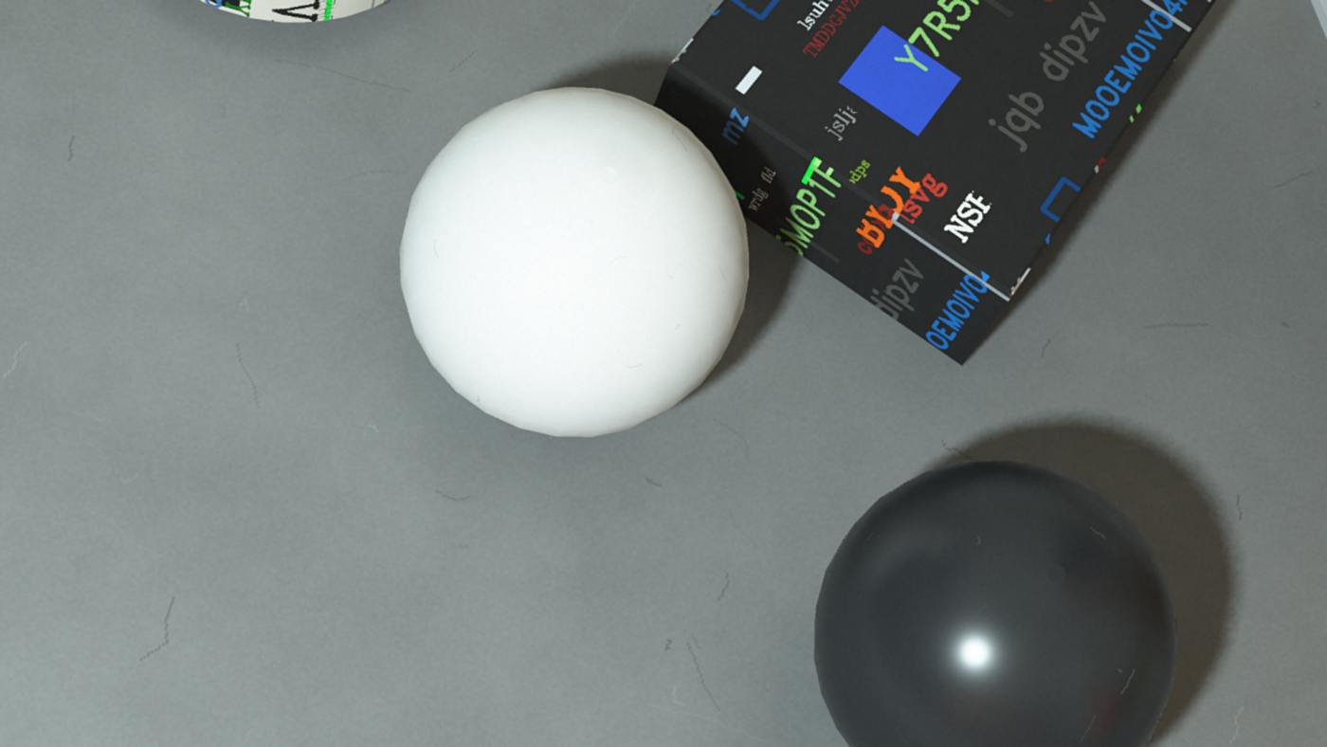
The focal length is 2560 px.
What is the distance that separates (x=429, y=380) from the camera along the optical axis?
0.43 m

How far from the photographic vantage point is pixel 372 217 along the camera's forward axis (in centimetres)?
44.6

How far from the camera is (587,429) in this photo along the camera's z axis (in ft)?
1.34

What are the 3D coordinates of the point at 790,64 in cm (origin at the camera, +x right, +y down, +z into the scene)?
(2.2, -5.4, 44.4)

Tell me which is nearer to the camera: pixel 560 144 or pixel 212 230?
pixel 560 144

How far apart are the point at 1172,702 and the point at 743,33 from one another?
5.38 inches

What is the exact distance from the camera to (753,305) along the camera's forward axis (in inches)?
17.87

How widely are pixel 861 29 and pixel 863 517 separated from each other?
9.6 centimetres

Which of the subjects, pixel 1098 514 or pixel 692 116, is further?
pixel 692 116

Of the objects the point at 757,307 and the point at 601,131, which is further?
the point at 757,307

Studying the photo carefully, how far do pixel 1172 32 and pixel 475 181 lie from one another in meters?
0.14

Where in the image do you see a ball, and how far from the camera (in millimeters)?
[574, 262], 389 millimeters

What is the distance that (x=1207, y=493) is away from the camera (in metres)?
0.46

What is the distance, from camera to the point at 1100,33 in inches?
18.18

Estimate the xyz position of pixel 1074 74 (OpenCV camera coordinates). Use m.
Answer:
(0.073, -0.053, 0.456)

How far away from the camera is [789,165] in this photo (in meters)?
0.44

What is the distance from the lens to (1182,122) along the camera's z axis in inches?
19.37

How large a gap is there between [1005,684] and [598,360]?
0.259 feet
